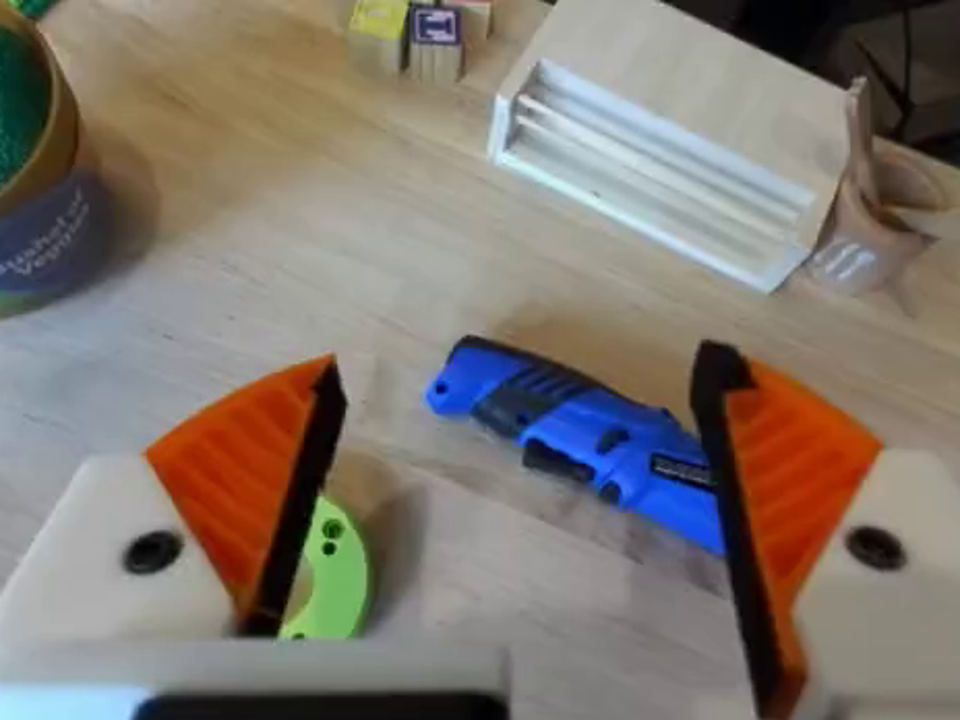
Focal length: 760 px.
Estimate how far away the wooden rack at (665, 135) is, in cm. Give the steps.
Physical size ≈ 19.5 cm
Edge pixels: (524, 53), (832, 205)
Size in the image = √((832 − 524)² + (205 − 53)²) = 343 px
Distance from the camera = focal length × physical size / size in the image = 760 × 19.5 / 343 = 43.2 cm
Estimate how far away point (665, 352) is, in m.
0.43
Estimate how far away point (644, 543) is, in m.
0.38
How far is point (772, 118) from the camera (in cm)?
44.5
